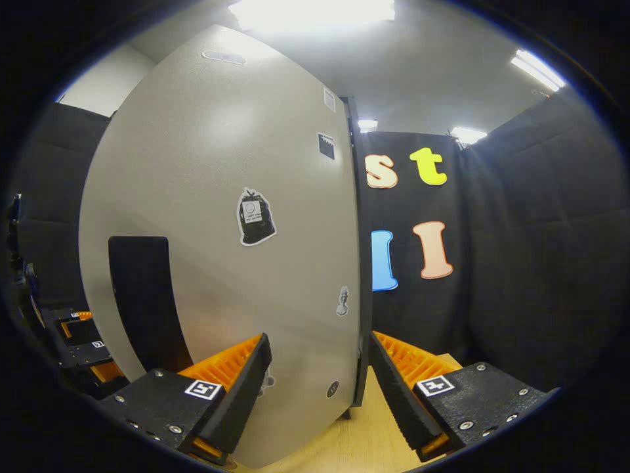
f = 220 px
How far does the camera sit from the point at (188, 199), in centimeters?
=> 12.5 centimeters or so.
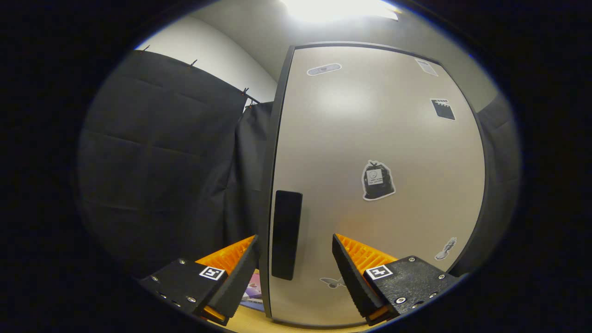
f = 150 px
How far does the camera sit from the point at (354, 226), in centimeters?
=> 16.4 centimeters or so.
